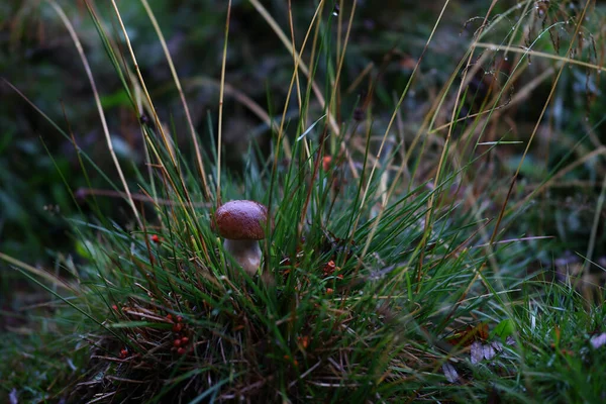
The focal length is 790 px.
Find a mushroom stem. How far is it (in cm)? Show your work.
Pixel: (244, 254)
Opposite edges: (225, 238), (259, 266)
Apparent size = √((259 − 225)² + (266 − 238)²) = 44 px
Actual size ≈ 4.3 cm
Depth = focal length × actual size ÷ apparent size = 790 × 4.3 ÷ 44 = 77.2 cm
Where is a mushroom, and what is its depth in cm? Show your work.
Pixel: (242, 231)
Opposite edges: (236, 201), (250, 274)
Apparent size = √((250 − 236)² + (274 − 201)²) = 74 px
Actual size ≈ 7.2 cm
Depth = focal length × actual size ÷ apparent size = 790 × 7.2 ÷ 74 = 76.9 cm
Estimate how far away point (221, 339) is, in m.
0.714
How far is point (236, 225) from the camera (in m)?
0.758
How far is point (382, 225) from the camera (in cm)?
80.5
